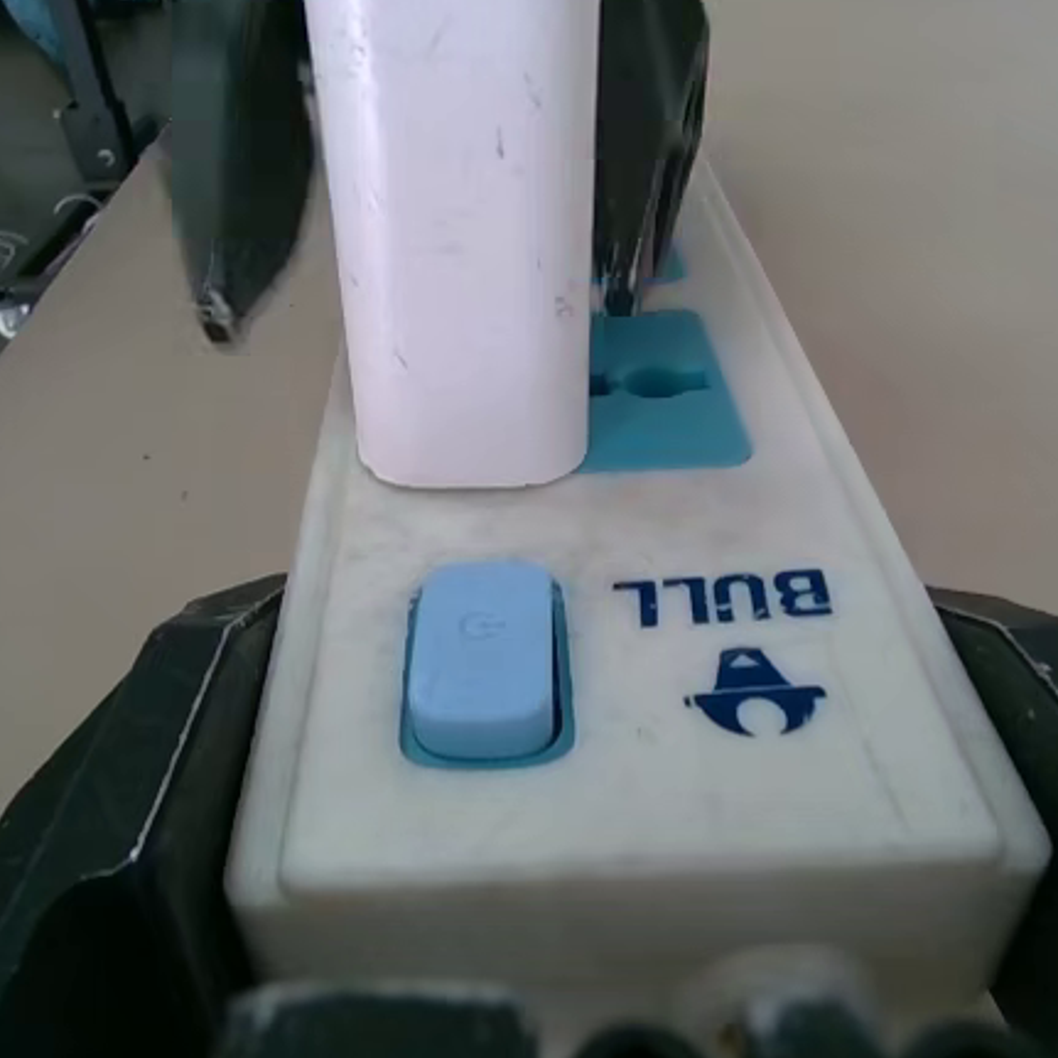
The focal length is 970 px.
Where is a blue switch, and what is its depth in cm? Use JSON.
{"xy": [479, 671], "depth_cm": 7.1}
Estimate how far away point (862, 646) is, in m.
0.07
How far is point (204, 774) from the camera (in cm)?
6.7
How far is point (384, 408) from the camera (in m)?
0.09
